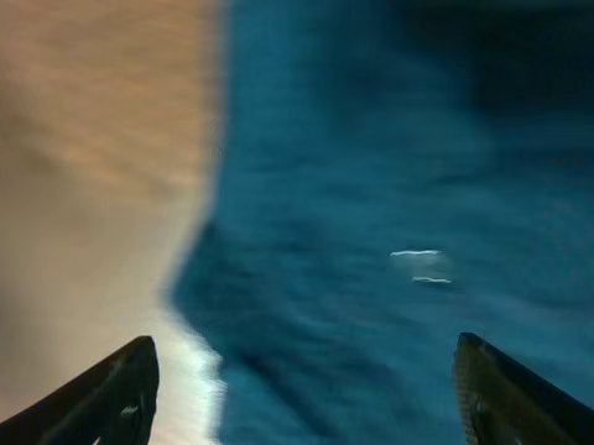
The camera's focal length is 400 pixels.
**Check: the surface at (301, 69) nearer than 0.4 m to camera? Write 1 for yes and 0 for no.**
1

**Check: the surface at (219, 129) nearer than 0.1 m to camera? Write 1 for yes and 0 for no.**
0

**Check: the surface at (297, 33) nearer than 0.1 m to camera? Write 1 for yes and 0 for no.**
0

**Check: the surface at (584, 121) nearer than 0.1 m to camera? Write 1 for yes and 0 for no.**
0

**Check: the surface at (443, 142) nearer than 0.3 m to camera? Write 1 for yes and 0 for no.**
1

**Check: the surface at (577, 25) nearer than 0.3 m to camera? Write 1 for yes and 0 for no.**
1

